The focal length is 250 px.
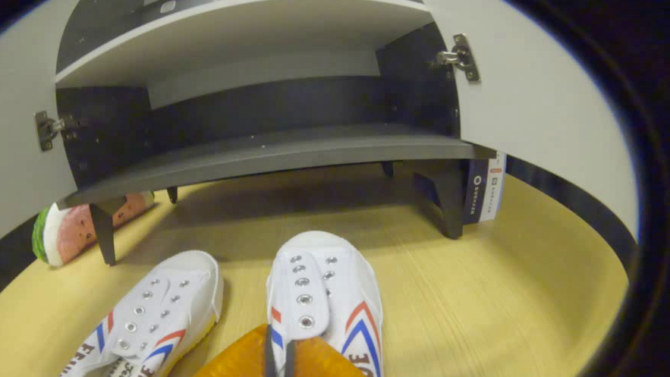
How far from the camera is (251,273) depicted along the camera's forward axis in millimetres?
214

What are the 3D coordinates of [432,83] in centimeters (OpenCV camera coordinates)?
(12.9, -15.2, 26.3)

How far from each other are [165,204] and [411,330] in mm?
517

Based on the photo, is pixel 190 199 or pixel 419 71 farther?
pixel 190 199

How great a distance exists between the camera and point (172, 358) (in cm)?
8.5

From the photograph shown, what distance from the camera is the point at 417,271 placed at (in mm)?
215

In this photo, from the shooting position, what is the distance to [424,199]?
378 millimetres

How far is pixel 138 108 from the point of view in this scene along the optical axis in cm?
33.5

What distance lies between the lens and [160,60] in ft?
0.845

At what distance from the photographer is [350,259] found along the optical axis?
0.172 meters

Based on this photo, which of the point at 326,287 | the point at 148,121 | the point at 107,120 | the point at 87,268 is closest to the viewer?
the point at 326,287

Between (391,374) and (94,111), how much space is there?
482 millimetres

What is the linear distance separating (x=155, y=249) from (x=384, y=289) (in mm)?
299

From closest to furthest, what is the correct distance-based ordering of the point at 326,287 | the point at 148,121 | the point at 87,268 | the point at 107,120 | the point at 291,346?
the point at 291,346 → the point at 326,287 → the point at 87,268 → the point at 107,120 → the point at 148,121

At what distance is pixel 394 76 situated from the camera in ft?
1.224

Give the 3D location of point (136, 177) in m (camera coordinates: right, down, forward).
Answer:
(-0.189, -0.022, 0.180)

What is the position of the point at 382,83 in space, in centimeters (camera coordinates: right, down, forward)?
(10.4, -23.6, 44.0)

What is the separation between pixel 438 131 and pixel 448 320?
9.30 inches

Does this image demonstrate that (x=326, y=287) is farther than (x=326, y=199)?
No

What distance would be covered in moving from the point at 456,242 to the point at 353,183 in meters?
0.238

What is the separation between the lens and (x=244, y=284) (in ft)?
0.651

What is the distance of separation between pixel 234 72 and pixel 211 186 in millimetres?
299

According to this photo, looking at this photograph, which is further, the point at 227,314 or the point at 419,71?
the point at 419,71
